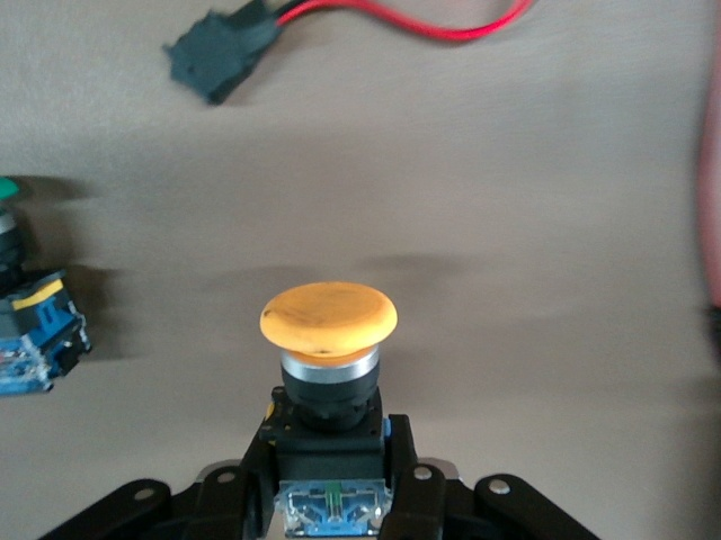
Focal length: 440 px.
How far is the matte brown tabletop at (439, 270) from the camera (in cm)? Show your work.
Actual span ≈ 24.9 cm
Edges: (95, 270), (699, 270)
Span in the image = 699 - 95 = 604 px
Depth = focal length × actual span / span in the image = 440 × 24.9 / 604 = 18.1 cm
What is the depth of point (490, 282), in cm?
18.1
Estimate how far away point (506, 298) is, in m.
0.18
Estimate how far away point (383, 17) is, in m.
0.15
